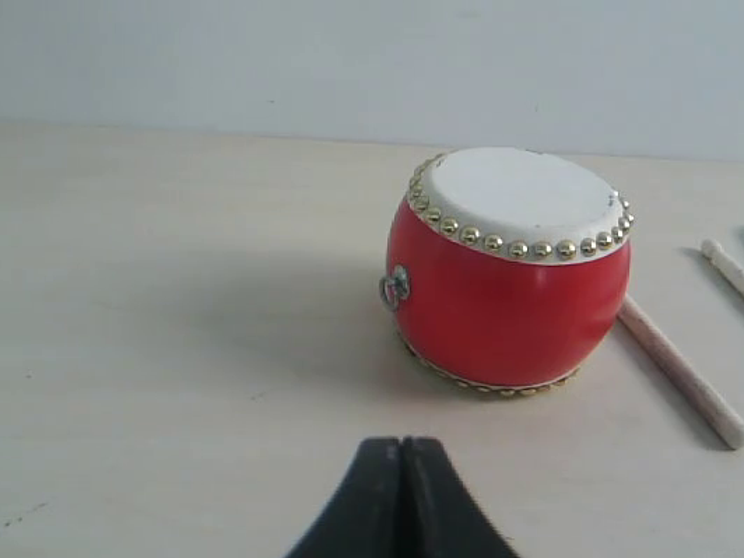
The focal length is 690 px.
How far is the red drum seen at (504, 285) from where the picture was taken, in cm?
That's 34.5 cm.
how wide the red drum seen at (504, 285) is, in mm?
Probably around 133 mm.
